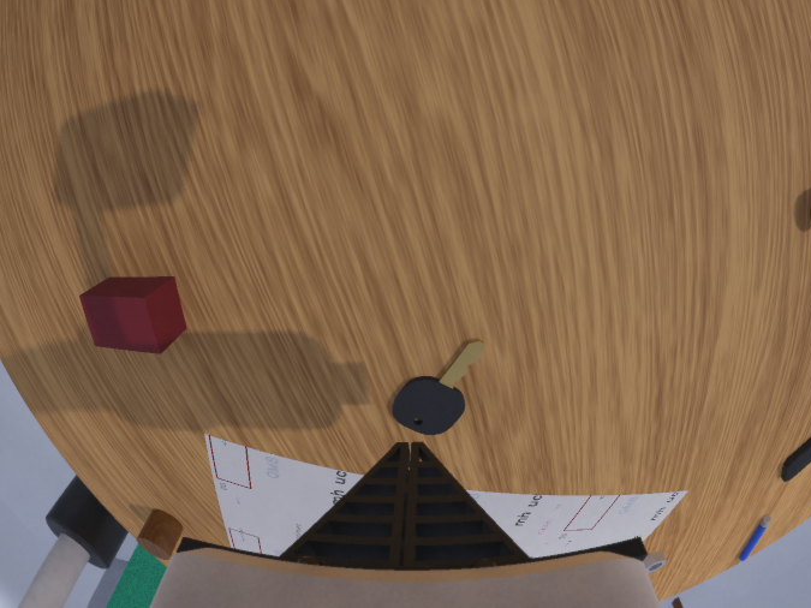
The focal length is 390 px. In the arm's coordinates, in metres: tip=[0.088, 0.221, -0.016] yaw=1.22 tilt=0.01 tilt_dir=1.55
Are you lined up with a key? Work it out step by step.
Key: at (435, 395)
Spot straight below the gripper: (413, 377)
Gap right in the image ≈ 0.008 m
Gap up in the image ≈ -0.008 m
Image right, in the arm's axes = (cos(yaw), sin(yaw)) = (cos(1.22), sin(1.22)) = (0.344, 0.939)
Image up, in the arm's axes = (-sin(yaw), cos(yaw)) = (-0.939, 0.344)
Move = gap right · image right + gap up · image up = 0.008 · (0.344, 0.939) + (-0.008) · (-0.939, 0.344) = (0.010, 0.005) m
Goal = tip + move = (0.088, 0.221) + (0.010, 0.005) = (0.098, 0.226) m
Length of the move = √(0.010² + 0.005²) = 0.011 m
Lined up (within 0.02 m)? 0.011 < 0.02, so yes
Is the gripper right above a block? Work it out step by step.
Block: at (135, 313)
Spot straight below the gripper: (413, 377)
Gap right in the image ≈ -0.104 m
Gap up in the image ≈ 0.042 m
Image right, in the arm's axes = (cos(yaw), sin(yaw)) = (cos(1.22), sin(1.22)) = (0.344, 0.939)
Image up, in the arm's axes = (-sin(yaw), cos(yaw)) = (-0.939, 0.344)
Move = gap right · image right + gap up · image up = -0.104 · (0.344, 0.939) + 0.042 · (-0.939, 0.344) = (-0.075, -0.083) m
Goal = tip + move = (0.088, 0.221) + (-0.075, -0.083) = (0.013, 0.138) m
Length of the move = √((-0.075)² + (-0.083)²) = 0.112 m
Lined up (within 0.02 m)? 0.112 ≥ 0.02, so no
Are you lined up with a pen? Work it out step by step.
Pen: at (755, 537)
Spot straight below the gripper: (413, 377)
Gap right in the image ≈ 0.329 m
Gap up in the image ≈ -0.252 m
Image right, in the arm's axes = (cos(yaw), sin(yaw)) = (cos(1.22), sin(1.22)) = (0.344, 0.939)
Image up, in the arm's axes = (-sin(yaw), cos(yaw)) = (-0.939, 0.344)
Move = gap right · image right + gap up · image up = 0.329 · (0.344, 0.939) + (-0.252) · (-0.939, 0.344) = (0.350, 0.222) m
Goal = tip + move = (0.088, 0.221) + (0.350, 0.222) = (0.438, 0.443) m
Length of the move = √(0.350² + 0.222²) = 0.414 m
Lined up (within 0.02 m)? 0.414 ≥ 0.02, so no
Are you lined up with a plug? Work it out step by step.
Plug: at (804, 454)
Spot straight below the gripper: (413, 377)
Gap right in the image ≈ 0.302 m
Gap up in the image ≈ -0.117 m
Image right, in the arm's axes = (cos(yaw), sin(yaw)) = (cos(1.22), sin(1.22)) = (0.344, 0.939)
Image up, in the arm's axes = (-sin(yaw), cos(yaw)) = (-0.939, 0.344)
Move = gap right · image right + gap up · image up = 0.302 · (0.344, 0.939) + (-0.117) · (-0.939, 0.344) = (0.214, 0.243) m
Goal = tip + move = (0.088, 0.221) + (0.214, 0.243) = (0.302, 0.464) m
Length of the move = √(0.214² + 0.243²) = 0.324 m
Lined up (within 0.02 m)? 0.324 ≥ 0.02, so no
